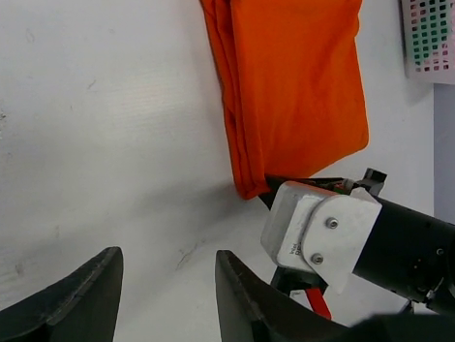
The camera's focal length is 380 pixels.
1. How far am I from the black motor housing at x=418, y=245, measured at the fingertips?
Around 168 mm to the black motor housing at x=418, y=245.
